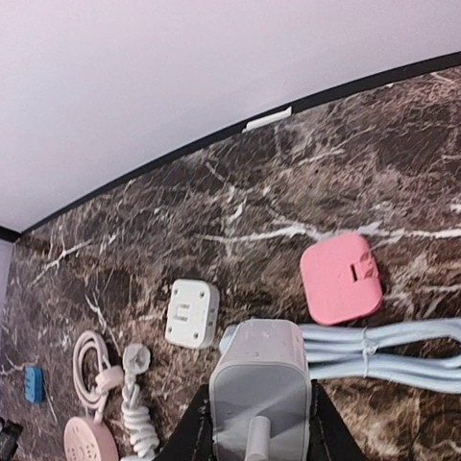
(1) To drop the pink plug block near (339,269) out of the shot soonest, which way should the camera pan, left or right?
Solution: Left.
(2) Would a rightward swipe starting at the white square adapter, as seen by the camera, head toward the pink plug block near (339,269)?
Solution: Yes.
